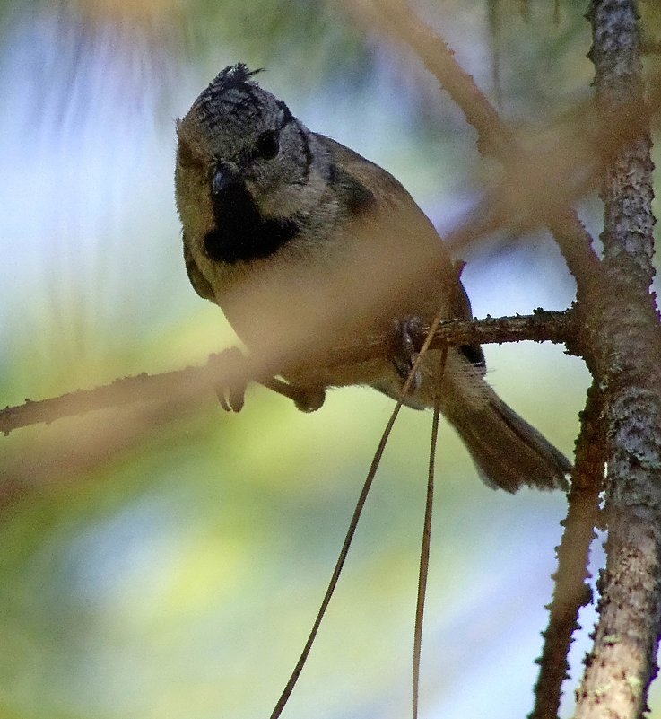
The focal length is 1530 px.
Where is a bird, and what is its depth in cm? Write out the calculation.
Position in the image: (333, 271)
Endpoints: (186, 117), (544, 486)
Apparent size = √((544 − 186)² + (486 − 117)²) = 514 px
Actual size ≈ 10.3 cm
Depth = focal length × actual size ÷ apparent size = 1530 × 10.3 ÷ 514 = 30.7 cm
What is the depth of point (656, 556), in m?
0.177
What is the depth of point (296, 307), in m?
0.283
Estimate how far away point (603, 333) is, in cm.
20.5
